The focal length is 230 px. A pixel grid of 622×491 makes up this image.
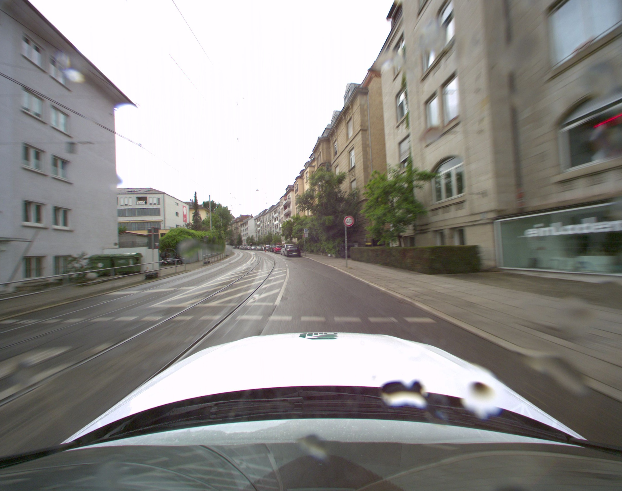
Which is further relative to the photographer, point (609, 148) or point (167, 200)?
point (167, 200)

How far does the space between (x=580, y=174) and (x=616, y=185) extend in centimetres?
86

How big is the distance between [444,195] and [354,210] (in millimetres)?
11074

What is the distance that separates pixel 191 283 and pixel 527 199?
1500 cm

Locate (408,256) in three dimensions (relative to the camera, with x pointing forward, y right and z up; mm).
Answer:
(10733, 4306, -577)

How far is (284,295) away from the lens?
754 centimetres

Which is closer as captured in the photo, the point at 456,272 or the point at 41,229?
the point at 456,272

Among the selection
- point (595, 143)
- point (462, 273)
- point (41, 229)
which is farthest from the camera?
point (41, 229)

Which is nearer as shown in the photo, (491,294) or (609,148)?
(609,148)

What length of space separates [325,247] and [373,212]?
1231 centimetres

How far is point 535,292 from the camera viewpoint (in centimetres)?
595

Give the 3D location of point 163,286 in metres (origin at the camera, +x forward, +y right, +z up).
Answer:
(11.21, -7.33, -2.02)

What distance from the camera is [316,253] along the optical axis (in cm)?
3155

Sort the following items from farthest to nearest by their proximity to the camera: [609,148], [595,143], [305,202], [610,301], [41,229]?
[305,202] > [41,229] > [610,301] > [595,143] > [609,148]

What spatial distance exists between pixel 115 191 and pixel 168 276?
842 cm

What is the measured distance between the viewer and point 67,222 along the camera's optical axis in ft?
45.2

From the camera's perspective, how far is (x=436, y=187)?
1305cm

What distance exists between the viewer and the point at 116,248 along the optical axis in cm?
1744

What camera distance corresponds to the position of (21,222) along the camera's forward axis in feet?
36.9

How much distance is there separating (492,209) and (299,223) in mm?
31890

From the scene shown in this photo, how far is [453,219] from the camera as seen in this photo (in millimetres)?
11279

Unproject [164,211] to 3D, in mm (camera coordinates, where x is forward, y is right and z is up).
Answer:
(60195, -38877, 8249)

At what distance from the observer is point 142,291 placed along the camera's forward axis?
33.3ft
